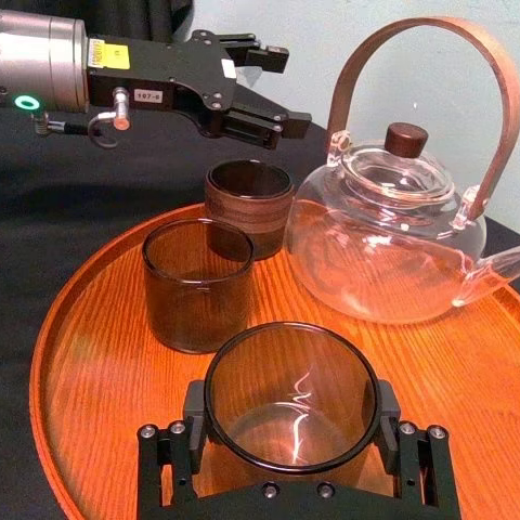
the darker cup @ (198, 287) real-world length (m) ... 0.086
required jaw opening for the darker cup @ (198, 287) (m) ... 0.060
